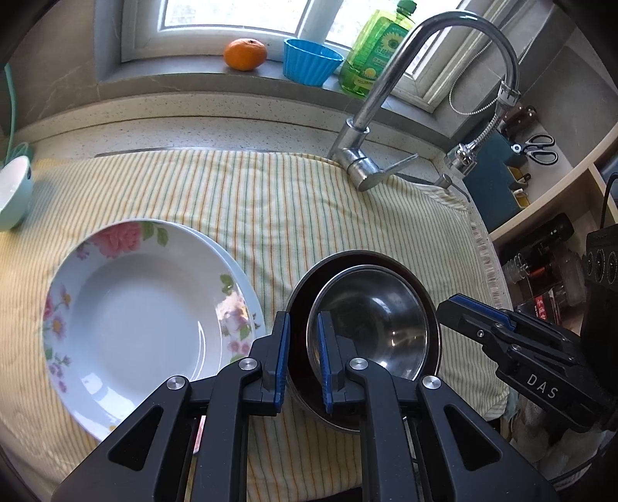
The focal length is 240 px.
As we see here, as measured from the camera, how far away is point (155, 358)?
0.482 feet

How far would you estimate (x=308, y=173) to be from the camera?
1.011ft

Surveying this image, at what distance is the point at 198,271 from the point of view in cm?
16.7

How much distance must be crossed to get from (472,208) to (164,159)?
1.950 feet

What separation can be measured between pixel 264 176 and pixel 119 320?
23.2 centimetres

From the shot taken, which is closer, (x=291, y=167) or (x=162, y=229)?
(x=162, y=229)

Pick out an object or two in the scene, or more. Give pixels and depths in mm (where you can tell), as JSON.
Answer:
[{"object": "floral plate", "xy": [143, 309], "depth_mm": 156}, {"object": "blue cup", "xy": [311, 62], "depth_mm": 293}, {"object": "chrome faucet", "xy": [371, 116], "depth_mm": 264}, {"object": "small mint bowl", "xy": [12, 193]}, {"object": "shiny steel bowl", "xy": [379, 309], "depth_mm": 187}, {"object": "striped cloth", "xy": [270, 201], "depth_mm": 271}]

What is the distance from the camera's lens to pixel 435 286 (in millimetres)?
301

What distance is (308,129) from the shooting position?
0.416 meters

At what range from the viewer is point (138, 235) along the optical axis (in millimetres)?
155

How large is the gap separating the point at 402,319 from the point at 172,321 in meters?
0.189

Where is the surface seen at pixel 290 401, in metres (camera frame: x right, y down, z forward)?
(-0.013, 0.130, 0.185)

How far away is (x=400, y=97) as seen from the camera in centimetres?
47.4

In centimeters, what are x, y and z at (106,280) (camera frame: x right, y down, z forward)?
(-16.1, 1.9, 14.2)

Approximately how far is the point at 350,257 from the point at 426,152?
511mm

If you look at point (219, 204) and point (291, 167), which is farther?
point (291, 167)

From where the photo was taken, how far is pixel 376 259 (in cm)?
18.4

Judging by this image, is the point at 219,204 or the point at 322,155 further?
the point at 322,155
